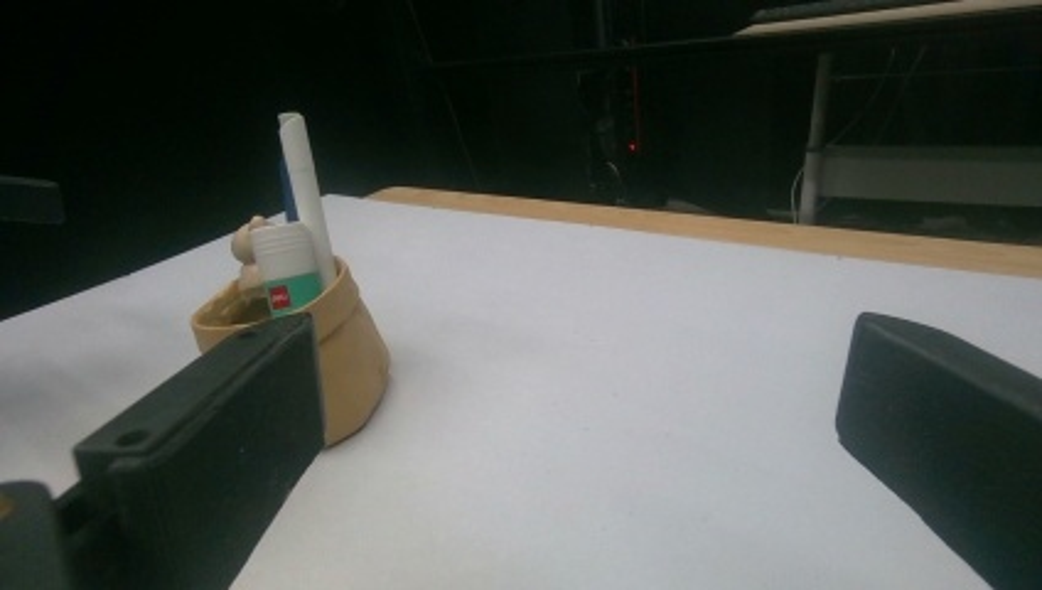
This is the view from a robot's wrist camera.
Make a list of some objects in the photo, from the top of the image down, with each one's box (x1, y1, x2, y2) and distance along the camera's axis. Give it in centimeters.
white marker: [278, 113, 337, 288], 26.2 cm
tan fabric basket: [192, 258, 391, 447], 26.6 cm

